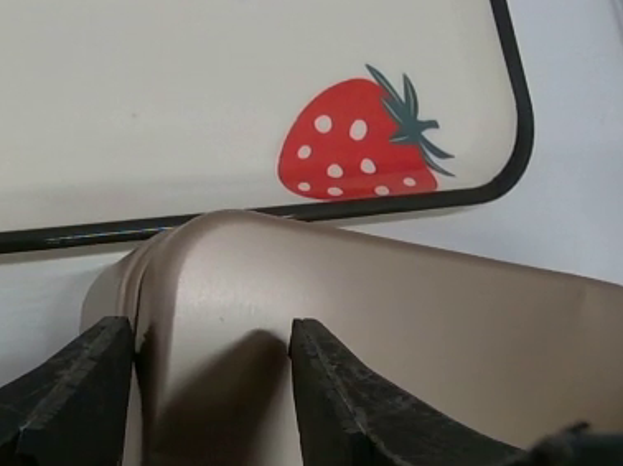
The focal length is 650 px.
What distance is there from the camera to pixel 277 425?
0.150 meters

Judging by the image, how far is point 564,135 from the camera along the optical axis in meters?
0.336

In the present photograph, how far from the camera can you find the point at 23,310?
190mm

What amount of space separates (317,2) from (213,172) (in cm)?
9.2

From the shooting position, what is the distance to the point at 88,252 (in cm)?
20.4

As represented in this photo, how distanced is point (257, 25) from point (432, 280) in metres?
0.130

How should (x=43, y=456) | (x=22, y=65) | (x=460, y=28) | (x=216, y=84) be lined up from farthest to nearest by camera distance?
(x=460, y=28), (x=216, y=84), (x=22, y=65), (x=43, y=456)

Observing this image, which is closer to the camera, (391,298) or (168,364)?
(168,364)

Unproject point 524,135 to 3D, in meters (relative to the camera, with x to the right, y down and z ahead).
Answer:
(0.093, -0.042, 0.297)

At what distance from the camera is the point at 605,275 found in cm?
33.0

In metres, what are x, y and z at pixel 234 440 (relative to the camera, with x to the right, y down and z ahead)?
(-0.018, 0.047, 0.144)

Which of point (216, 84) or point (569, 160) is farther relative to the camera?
point (569, 160)

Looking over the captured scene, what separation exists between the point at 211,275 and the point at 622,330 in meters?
0.147

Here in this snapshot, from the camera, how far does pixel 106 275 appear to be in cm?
19.4

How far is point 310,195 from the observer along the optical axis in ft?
0.810

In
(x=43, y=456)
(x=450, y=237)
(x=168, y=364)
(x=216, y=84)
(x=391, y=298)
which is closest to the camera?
(x=43, y=456)

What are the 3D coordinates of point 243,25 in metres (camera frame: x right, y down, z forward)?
(-0.027, -0.080, 0.251)

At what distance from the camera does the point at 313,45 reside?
266mm

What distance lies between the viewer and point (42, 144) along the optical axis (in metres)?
0.201

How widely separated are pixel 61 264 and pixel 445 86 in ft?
0.609

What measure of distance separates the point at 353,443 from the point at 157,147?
16.1cm

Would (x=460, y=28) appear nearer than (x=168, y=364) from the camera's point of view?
No

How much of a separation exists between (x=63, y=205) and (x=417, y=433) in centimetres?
15.6
